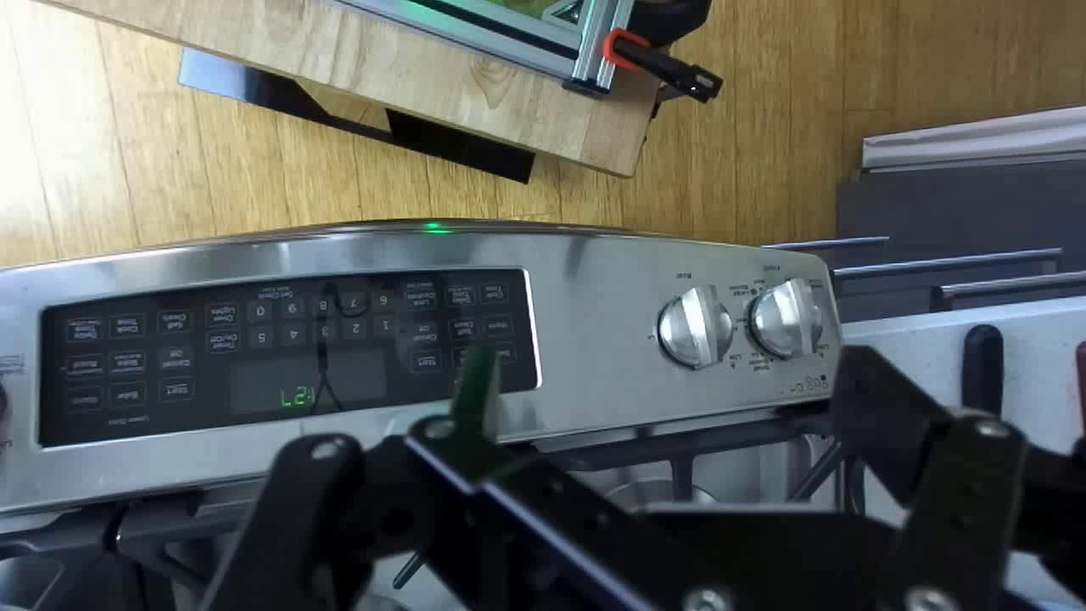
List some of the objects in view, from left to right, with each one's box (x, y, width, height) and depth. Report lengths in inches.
- stainless steel stove: [0, 221, 1086, 387], 14.9 in
- wooden board: [49, 0, 607, 176], 21.9 in

